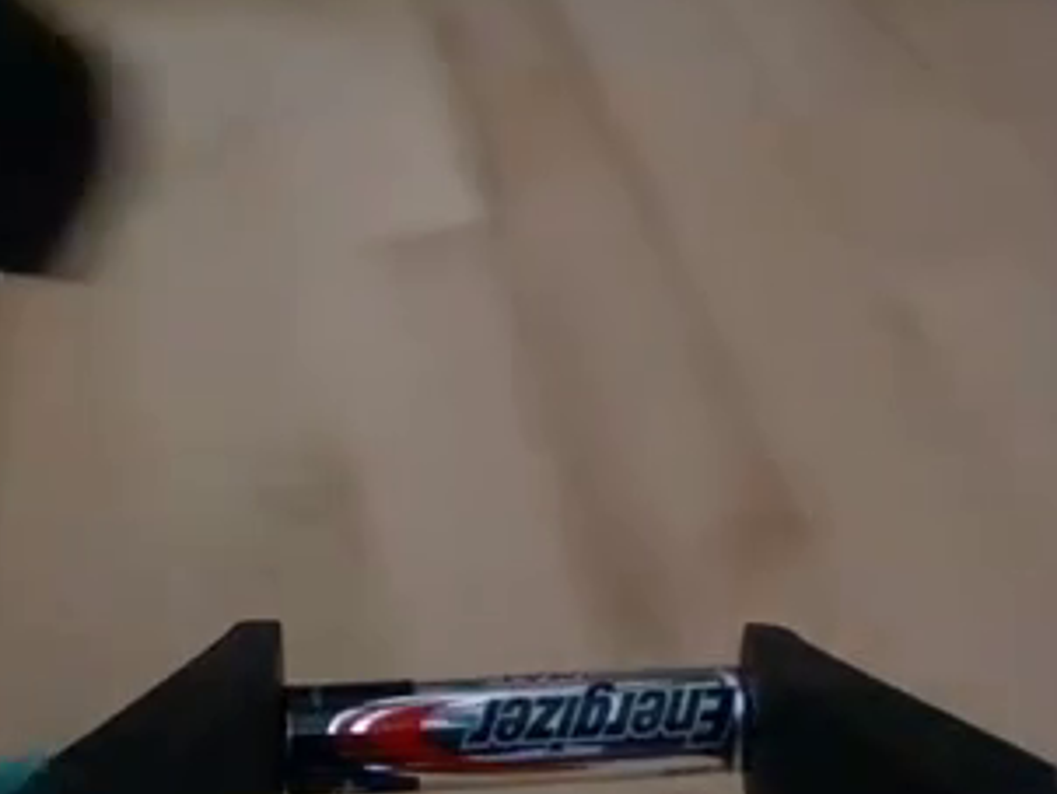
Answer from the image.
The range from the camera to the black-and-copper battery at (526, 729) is 8.6 centimeters.
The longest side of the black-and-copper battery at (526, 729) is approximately 3.6 centimeters.
